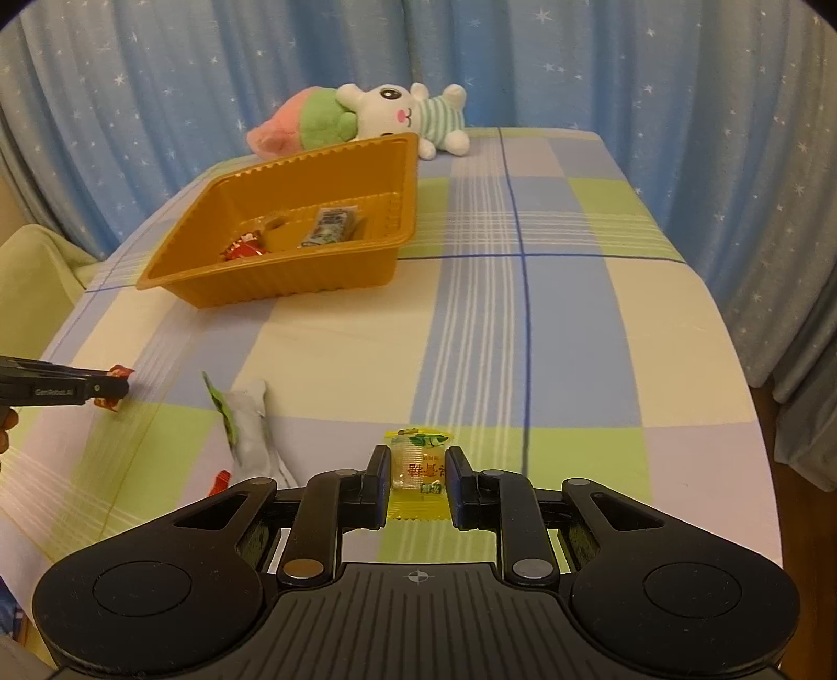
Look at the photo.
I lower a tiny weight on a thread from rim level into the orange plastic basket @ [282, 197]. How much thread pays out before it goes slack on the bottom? Approximately 6.6 centimeters
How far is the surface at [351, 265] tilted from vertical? Approximately 20°
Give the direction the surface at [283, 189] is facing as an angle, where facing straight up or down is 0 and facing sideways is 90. Approximately 79°
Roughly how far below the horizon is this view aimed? Approximately 47°
